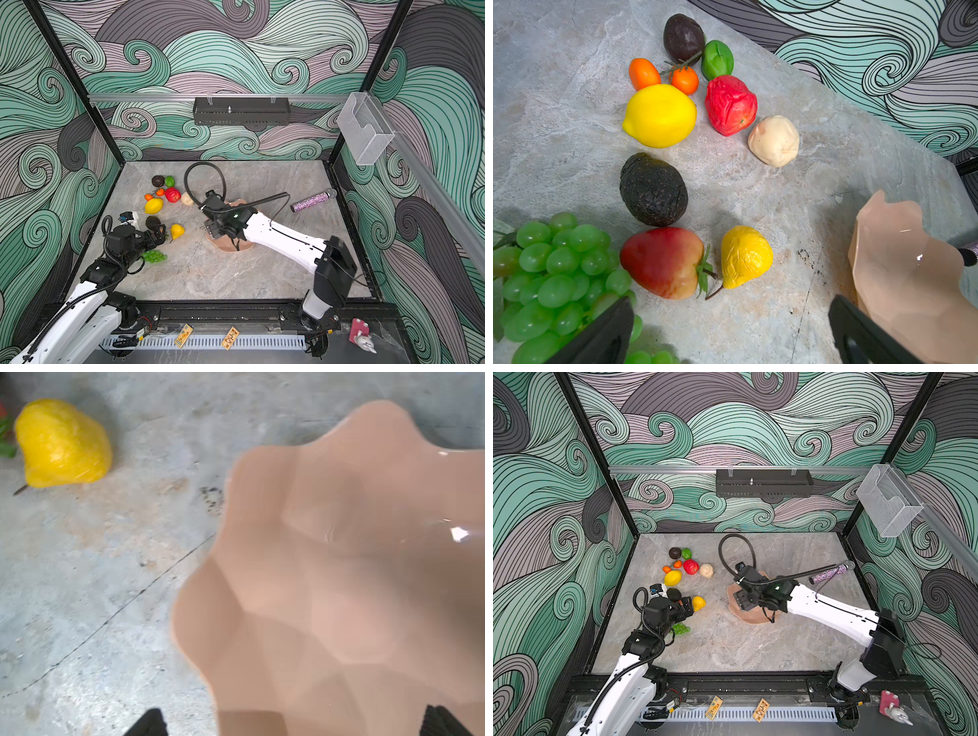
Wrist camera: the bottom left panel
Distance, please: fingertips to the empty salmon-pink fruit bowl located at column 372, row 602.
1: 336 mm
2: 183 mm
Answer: 2
